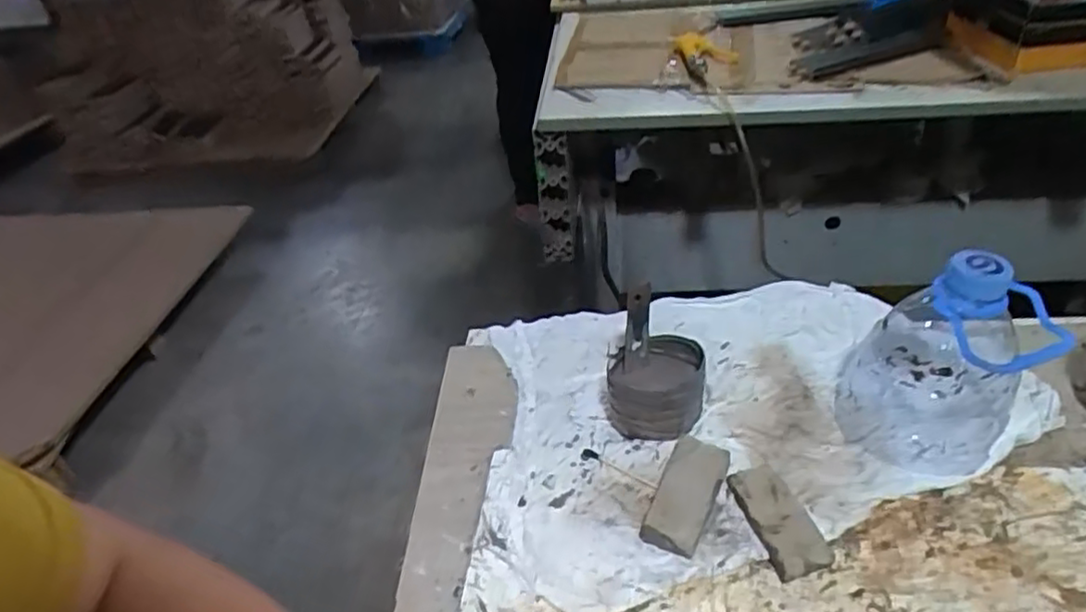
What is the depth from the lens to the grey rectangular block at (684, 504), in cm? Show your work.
Edges: (706, 442), (662, 549)
Actual span parallel to the image plane ~ 6.9 cm
Apparent span = sqrt((706 - 662)**2 + (549 - 442)**2) = 116 px
Focal length ~ 690 px
Distance = focal length * actual span / apparent span = 690 * 6.9 / 116 = 41.0 cm
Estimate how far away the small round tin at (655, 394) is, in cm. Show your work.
Edges: (655, 335), (655, 440)
Actual span parallel to the image plane ~ 7.2 cm
Apparent span = 440 - 335 = 105 px
Distance = focal length * actual span / apparent span = 690 * 7.2 / 105 = 47.3 cm
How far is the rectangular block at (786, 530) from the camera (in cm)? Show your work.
Edges: (752, 467), (811, 573)
Actual span parallel to the image plane ~ 7.1 cm
Apparent span = sqrt((811 - 752)**2 + (573 - 467)**2) = 121 px
Distance = focal length * actual span / apparent span = 690 * 7.1 / 121 = 40.5 cm
